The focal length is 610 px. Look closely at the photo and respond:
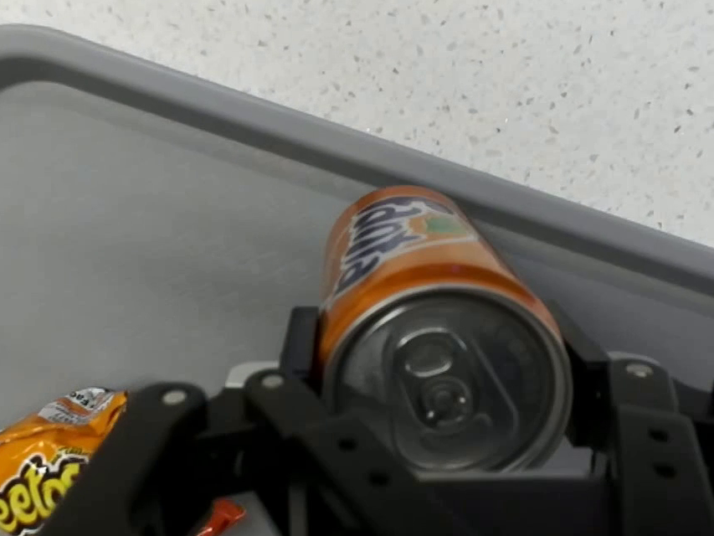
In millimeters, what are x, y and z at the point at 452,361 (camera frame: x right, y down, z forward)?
(21, 21, 141)

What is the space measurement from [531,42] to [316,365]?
0.165 m

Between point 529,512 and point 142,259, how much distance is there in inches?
8.31

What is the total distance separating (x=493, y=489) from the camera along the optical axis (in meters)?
0.093

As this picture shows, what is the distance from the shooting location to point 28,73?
0.230 meters

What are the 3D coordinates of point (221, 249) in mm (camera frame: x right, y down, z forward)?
(-59, -8, 259)

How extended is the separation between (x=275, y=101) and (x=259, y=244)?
2.33 inches

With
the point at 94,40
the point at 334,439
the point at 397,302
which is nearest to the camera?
the point at 334,439

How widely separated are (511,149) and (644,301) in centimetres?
8.9

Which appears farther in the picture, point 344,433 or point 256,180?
point 256,180

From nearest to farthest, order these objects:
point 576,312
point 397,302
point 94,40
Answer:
point 397,302
point 94,40
point 576,312

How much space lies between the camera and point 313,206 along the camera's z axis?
0.255 meters

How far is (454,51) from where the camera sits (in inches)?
9.44

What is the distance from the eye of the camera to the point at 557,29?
239 millimetres

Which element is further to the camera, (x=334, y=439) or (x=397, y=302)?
(x=397, y=302)

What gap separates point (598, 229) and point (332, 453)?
187mm

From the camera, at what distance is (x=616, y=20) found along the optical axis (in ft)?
0.782

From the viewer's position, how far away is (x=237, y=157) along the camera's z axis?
24.7cm

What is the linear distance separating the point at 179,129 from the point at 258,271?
0.068m

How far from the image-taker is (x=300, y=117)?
22.9 centimetres

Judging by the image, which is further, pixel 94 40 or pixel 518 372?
pixel 94 40

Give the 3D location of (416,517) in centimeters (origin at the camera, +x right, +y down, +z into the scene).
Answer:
(0.7, 3.1, 7.8)

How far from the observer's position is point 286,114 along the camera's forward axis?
0.228 m
